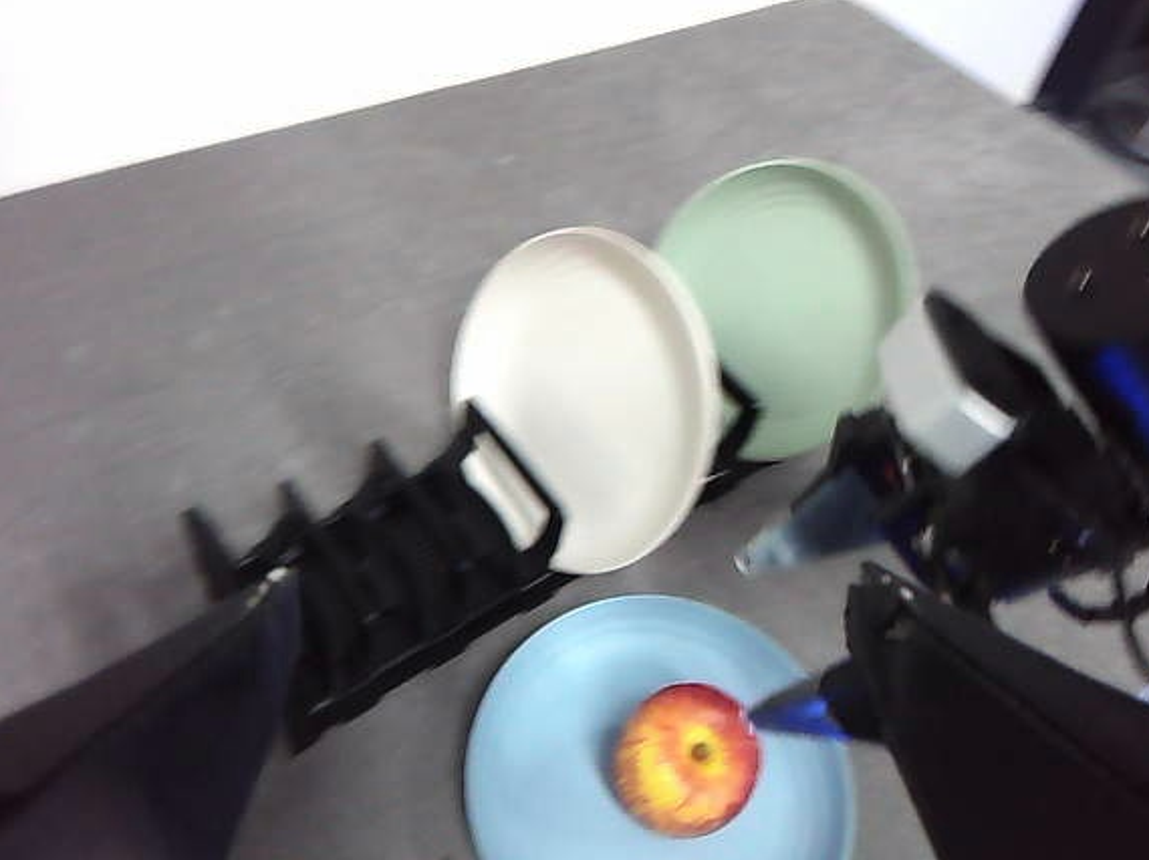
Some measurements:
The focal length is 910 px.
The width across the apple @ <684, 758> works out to 7 centimetres.
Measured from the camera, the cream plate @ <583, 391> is 57 centimetres away.
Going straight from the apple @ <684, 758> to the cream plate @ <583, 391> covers 22 centimetres.
